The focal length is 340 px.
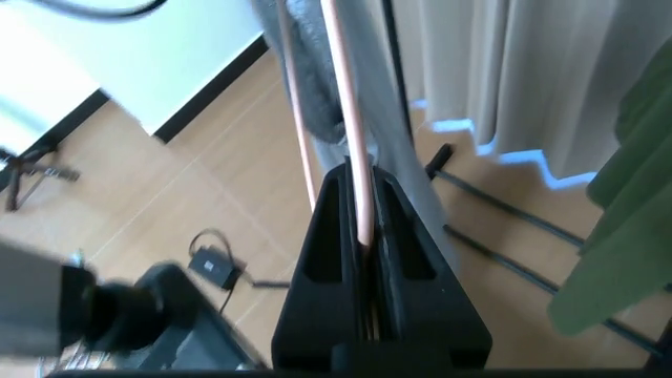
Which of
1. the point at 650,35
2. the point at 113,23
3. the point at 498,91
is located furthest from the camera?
the point at 113,23

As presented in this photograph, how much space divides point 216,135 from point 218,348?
1.359 metres

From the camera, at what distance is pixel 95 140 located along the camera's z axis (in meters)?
2.006

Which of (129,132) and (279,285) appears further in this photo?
(129,132)

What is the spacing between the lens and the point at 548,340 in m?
0.848

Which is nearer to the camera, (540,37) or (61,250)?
(540,37)

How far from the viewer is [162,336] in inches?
17.39

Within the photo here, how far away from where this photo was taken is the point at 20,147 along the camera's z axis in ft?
6.701

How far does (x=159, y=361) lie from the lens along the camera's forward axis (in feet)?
1.407

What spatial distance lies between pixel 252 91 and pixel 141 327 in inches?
55.15

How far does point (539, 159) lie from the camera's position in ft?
3.420

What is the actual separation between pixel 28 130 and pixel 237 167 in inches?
60.35

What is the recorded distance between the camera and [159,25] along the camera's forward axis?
1.570m

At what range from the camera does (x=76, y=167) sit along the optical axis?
1957 millimetres

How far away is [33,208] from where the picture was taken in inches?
77.14

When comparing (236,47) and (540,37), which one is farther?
(236,47)

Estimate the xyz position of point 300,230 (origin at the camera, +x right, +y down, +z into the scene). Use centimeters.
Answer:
(-12.0, 15.2, 126.1)

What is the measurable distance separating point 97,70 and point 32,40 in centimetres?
72.7

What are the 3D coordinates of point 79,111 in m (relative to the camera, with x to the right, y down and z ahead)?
(-1.599, -0.487, 2.122)

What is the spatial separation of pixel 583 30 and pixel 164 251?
1.559 m

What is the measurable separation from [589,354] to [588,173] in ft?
1.591

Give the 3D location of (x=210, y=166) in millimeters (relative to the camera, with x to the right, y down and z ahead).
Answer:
(-564, -105, 1564)

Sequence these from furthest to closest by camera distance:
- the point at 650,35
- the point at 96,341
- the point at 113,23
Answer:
the point at 113,23 → the point at 650,35 → the point at 96,341
